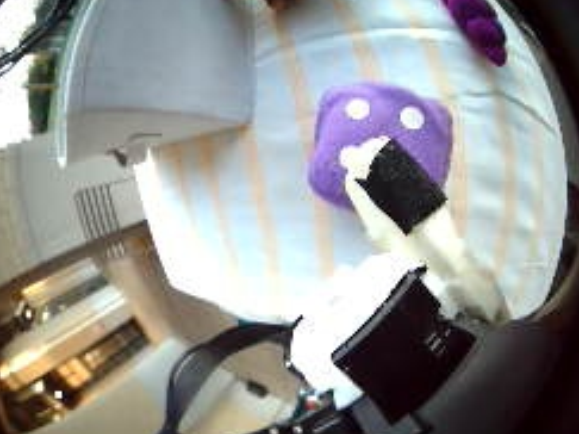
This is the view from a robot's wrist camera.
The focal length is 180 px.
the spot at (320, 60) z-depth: 5 in
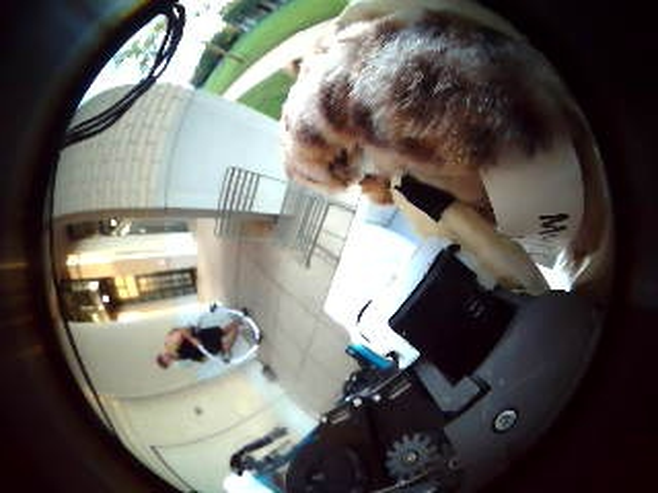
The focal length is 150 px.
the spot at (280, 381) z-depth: 83 in
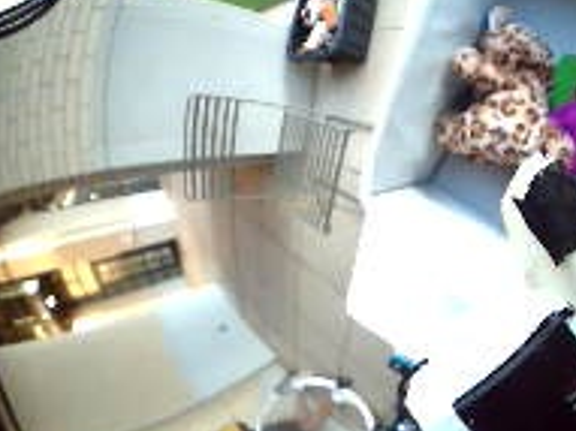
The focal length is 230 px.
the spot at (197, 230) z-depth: 174 in
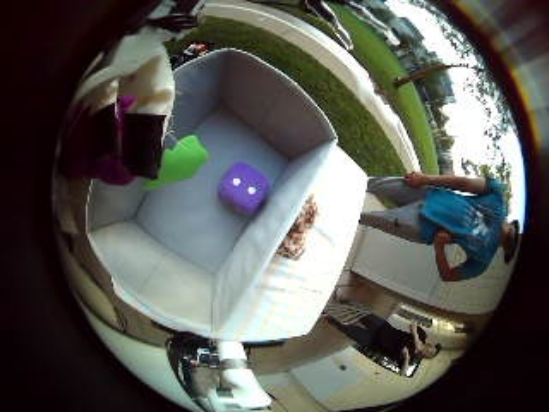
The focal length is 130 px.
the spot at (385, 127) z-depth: 86 in
